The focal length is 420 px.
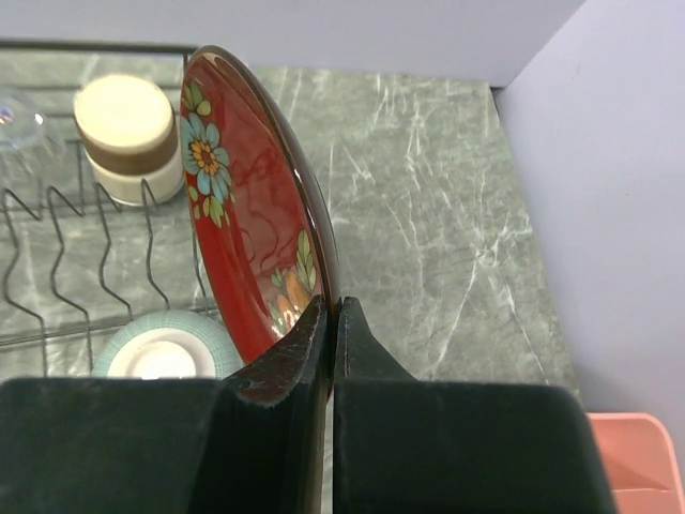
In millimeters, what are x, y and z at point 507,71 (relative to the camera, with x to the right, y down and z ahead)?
(211, -246, 561)

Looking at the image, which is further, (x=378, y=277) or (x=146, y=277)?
(x=378, y=277)

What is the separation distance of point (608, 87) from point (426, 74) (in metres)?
0.211

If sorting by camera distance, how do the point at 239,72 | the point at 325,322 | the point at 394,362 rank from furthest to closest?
the point at 239,72, the point at 325,322, the point at 394,362

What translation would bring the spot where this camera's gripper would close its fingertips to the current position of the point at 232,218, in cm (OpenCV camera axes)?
(-5.5, -3.7, 6.7)

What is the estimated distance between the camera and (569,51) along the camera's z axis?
487 millimetres

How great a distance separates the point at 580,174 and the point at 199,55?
45.3 centimetres

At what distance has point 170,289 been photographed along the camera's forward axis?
0.377 metres

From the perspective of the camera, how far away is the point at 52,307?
0.347 meters

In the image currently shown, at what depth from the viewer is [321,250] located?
13.1 centimetres

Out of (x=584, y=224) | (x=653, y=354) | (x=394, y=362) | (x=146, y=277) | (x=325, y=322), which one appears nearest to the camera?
(x=394, y=362)

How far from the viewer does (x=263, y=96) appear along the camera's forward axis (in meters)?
0.142

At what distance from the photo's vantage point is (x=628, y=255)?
0.434m

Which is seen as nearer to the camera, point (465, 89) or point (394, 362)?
point (394, 362)

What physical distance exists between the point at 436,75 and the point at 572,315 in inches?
13.70

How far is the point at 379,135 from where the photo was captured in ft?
1.625

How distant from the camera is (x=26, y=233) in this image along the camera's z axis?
358 mm

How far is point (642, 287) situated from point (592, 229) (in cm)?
8.2

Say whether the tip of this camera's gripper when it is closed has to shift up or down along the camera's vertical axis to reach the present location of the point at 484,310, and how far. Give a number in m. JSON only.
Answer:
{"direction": "down", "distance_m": 0.042}

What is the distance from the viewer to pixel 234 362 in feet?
1.086

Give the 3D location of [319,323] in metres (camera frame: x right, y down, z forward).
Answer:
(-0.008, 0.018, 0.113)

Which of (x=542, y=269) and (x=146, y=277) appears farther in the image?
(x=542, y=269)

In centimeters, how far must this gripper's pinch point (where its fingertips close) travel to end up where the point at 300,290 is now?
3.2

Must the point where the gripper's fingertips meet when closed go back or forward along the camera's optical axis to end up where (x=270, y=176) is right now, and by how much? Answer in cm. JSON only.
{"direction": "forward", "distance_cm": 2.9}

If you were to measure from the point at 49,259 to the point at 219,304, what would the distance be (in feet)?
0.713

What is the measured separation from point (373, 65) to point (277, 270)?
1.330 ft

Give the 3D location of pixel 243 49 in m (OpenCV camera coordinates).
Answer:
(-0.118, -0.227, 0.463)
